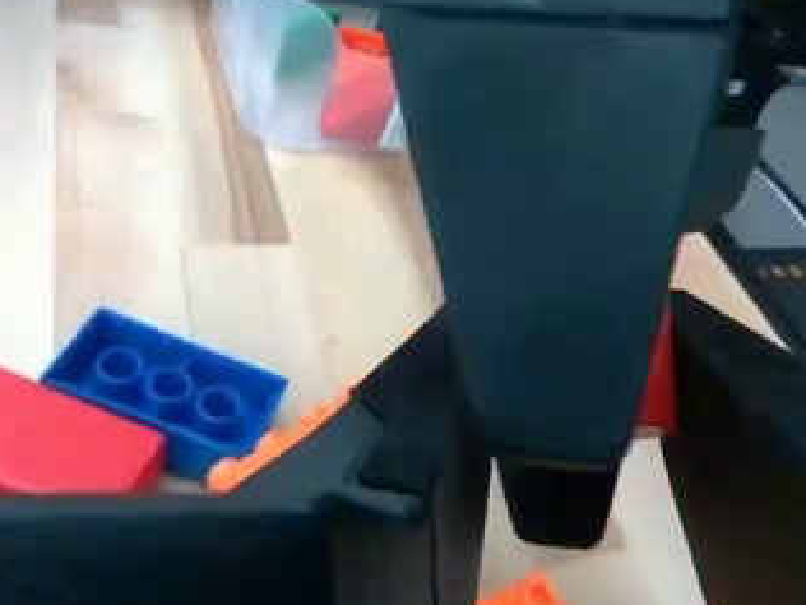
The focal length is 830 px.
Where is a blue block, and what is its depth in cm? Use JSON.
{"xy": [169, 384], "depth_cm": 25.2}
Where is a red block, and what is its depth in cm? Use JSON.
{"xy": [16, 440], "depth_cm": 21.1}
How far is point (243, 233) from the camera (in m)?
0.338
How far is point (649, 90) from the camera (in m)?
0.065
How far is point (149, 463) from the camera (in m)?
0.219
